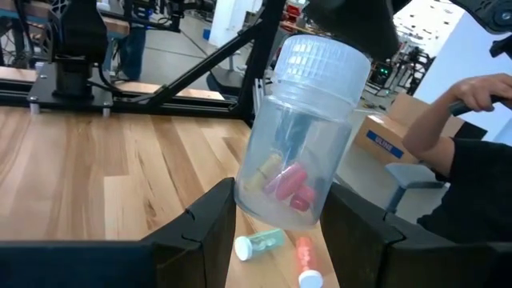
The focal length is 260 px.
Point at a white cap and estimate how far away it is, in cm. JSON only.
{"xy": [242, 242], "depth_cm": 30.7}
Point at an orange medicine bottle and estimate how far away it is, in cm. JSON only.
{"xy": [310, 276], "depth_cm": 29.1}
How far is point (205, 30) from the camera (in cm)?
525.1
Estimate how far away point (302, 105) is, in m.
0.087
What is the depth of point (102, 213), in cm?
31.1
